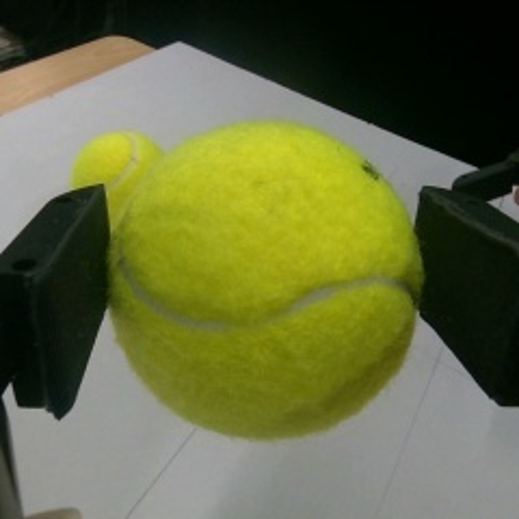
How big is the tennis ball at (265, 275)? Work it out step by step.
Physical size: about 6.6 cm
Opposite edges: (265, 122), (265, 437)
Apparent size = 437 - 122 = 315 px
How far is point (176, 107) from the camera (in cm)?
45.8
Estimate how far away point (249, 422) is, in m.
0.096
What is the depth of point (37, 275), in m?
0.076
